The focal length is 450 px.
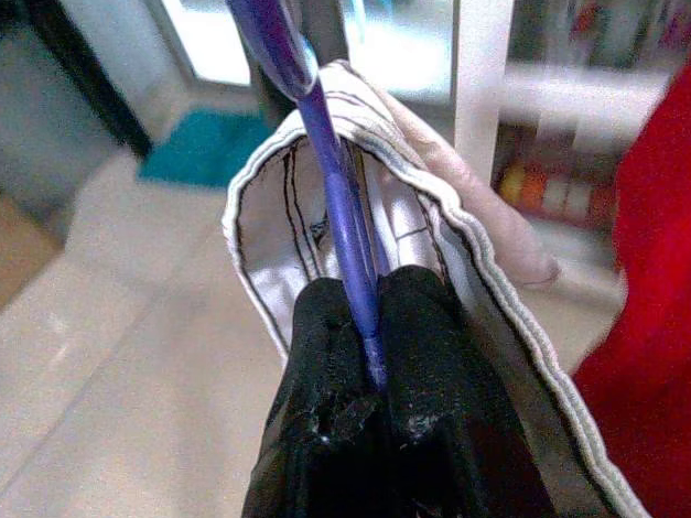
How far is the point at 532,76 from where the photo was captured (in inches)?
21.57

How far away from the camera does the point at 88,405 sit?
899mm

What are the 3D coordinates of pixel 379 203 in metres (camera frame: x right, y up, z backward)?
(0.009, 0.015, -0.119)

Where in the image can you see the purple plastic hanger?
(326, 183)

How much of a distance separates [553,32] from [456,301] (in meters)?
0.559

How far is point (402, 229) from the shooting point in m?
0.116

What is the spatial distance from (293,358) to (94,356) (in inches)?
41.19

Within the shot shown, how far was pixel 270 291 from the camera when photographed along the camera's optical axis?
12.7cm

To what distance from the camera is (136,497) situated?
788 millimetres

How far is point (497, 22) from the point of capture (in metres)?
0.517

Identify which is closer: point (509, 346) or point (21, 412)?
point (509, 346)

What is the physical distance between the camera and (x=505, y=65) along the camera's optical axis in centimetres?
55.1

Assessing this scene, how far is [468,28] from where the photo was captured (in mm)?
527

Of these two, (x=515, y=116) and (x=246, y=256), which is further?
(x=515, y=116)

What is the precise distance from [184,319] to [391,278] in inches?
37.60

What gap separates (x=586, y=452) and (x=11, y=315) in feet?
4.218

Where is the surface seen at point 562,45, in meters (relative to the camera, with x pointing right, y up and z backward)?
(0.259, 0.254, -0.528)

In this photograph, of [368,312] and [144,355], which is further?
[144,355]
